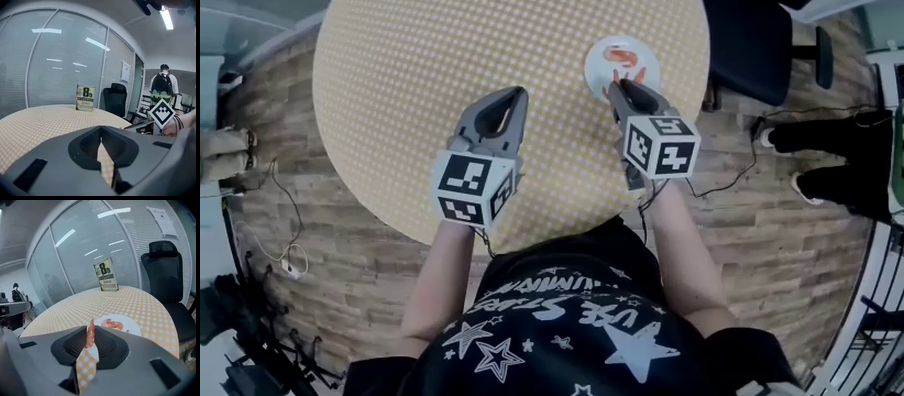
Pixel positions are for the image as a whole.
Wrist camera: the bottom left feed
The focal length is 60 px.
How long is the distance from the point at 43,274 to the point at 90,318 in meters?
1.740

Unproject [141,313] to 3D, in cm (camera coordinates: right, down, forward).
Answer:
(15.6, 5.4, 18.3)

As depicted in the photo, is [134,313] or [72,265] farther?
[72,265]

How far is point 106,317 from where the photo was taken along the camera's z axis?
20.9cm

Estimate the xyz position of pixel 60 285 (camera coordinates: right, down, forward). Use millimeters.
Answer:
(-769, -255, 1042)

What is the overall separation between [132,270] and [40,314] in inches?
46.90

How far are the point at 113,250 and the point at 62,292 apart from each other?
46.23 inches

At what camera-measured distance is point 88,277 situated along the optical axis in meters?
0.821

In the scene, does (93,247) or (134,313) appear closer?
(134,313)

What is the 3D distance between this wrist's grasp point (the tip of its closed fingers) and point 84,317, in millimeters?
164

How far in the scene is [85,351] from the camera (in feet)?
0.385

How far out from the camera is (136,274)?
64.0 centimetres

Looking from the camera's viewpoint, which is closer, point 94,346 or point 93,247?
point 94,346

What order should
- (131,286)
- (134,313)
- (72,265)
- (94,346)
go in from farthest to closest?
(72,265), (131,286), (134,313), (94,346)

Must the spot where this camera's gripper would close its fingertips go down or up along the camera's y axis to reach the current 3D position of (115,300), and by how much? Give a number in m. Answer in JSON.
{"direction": "up", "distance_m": 0.039}

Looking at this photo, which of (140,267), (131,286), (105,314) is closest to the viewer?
(105,314)

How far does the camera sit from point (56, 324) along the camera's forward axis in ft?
0.841

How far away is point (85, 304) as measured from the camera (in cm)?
38.7

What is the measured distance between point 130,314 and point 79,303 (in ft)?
1.169

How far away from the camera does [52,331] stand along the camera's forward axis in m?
0.206

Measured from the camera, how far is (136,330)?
0.131m

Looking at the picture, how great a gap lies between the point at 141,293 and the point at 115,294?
157mm

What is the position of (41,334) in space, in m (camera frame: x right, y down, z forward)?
(-0.296, 0.198, 0.192)

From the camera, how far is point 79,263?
2.472 feet

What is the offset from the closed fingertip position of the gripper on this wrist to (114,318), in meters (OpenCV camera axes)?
(0.080, 0.017, 0.089)

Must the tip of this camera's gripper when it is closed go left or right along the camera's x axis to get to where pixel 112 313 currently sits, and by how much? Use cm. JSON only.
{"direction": "right", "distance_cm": 8.0}

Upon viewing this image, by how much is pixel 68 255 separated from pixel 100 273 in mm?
714
